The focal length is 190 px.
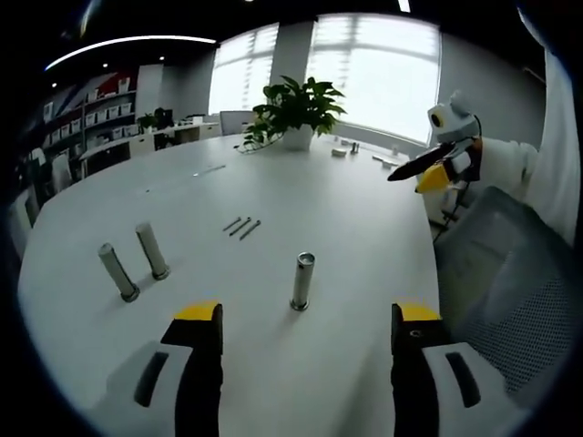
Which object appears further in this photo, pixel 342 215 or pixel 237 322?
pixel 342 215

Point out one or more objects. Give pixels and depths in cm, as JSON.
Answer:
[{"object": "lone steel pin", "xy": [301, 281], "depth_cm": 15.4}]

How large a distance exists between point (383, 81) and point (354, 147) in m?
1.704

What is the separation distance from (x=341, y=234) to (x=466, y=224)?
0.224m

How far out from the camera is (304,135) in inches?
31.40

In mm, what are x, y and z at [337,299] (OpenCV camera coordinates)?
(36, 81, 191)

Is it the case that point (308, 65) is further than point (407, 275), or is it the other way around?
point (308, 65)

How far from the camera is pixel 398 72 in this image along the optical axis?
1.616 m

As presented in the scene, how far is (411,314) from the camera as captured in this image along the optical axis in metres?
0.089

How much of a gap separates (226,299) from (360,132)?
2487 millimetres

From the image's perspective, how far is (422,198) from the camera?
0.524m

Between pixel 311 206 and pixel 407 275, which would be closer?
pixel 407 275

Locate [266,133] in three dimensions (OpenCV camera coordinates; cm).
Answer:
(-16.3, -39.1, 77.7)

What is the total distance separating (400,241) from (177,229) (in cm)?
36.2

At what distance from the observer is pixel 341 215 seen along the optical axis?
35.2 cm

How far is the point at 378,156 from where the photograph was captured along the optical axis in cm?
111.7

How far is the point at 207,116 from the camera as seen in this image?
3425 mm

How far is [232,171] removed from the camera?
19.65 inches
